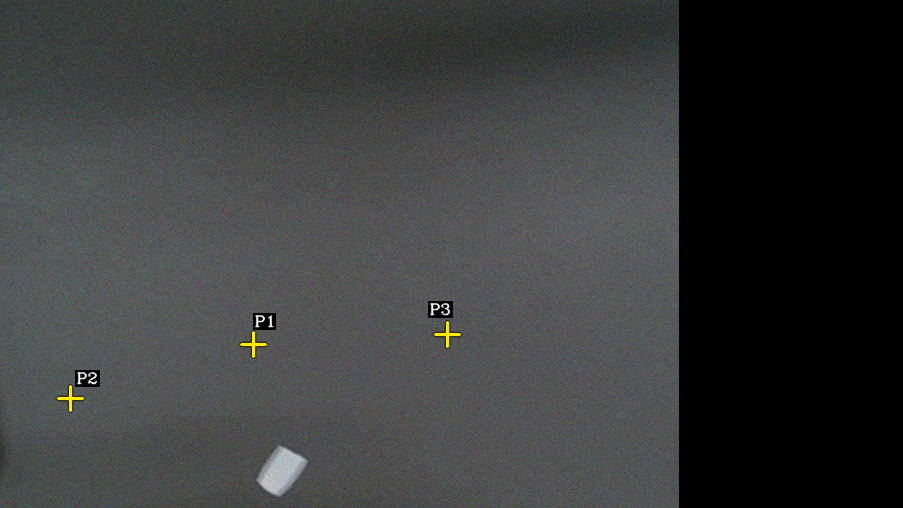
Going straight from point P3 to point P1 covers 120 millimeters.
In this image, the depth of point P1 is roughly 469 millimeters.
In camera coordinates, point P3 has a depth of 458 millimeters.
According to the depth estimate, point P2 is 477 millimeters from the camera.
